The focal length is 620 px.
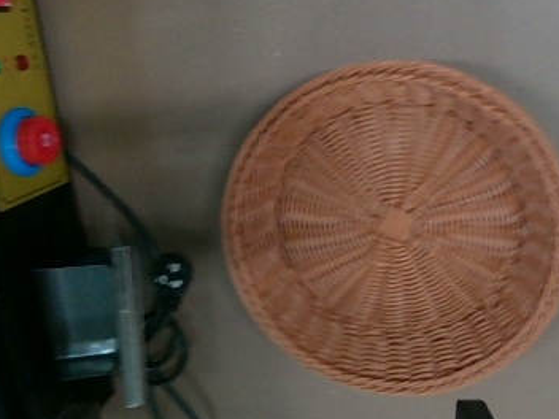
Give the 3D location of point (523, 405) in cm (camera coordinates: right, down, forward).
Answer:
(23.4, 18.8, 57.6)

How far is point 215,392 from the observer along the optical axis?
658mm

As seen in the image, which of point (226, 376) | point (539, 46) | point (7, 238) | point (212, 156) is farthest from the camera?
point (226, 376)

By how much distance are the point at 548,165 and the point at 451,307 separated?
0.530 feet

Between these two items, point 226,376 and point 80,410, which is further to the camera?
point 226,376

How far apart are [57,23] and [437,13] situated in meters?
0.341

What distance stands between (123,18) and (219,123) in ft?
0.412

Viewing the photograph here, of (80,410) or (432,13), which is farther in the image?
(432,13)

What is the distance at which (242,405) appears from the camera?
25.79 inches

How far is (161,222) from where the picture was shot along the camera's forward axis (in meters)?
0.613

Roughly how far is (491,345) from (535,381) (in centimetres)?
8.8

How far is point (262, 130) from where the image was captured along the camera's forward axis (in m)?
0.513

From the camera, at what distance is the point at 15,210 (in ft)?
1.770

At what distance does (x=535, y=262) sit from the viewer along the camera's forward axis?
49.7 cm

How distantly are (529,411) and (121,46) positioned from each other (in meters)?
0.512

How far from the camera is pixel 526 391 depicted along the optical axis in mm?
571

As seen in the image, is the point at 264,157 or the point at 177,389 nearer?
the point at 264,157

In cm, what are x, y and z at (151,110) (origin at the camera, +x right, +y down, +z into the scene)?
(-11.5, -9.2, 58.0)

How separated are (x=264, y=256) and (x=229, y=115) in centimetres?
13.1

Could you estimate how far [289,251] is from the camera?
22.46 inches

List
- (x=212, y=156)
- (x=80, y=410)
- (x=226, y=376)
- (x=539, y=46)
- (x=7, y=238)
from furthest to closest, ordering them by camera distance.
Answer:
(x=226, y=376) > (x=212, y=156) > (x=7, y=238) > (x=539, y=46) > (x=80, y=410)

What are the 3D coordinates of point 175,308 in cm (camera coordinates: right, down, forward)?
(-9.8, 9.5, 62.4)

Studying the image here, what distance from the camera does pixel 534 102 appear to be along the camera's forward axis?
19.30 inches
